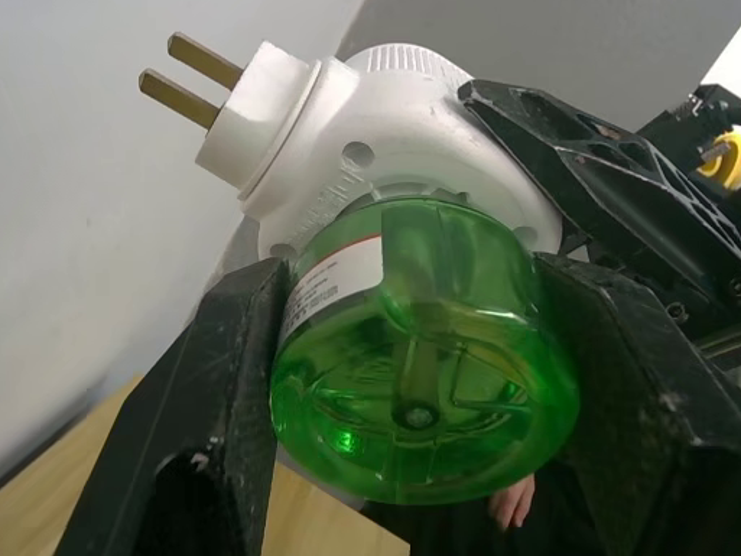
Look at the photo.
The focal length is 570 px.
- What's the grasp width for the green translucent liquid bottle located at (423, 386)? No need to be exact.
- Approximately 4 centimetres.
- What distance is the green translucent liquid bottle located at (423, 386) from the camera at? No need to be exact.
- Approximately 8 centimetres.
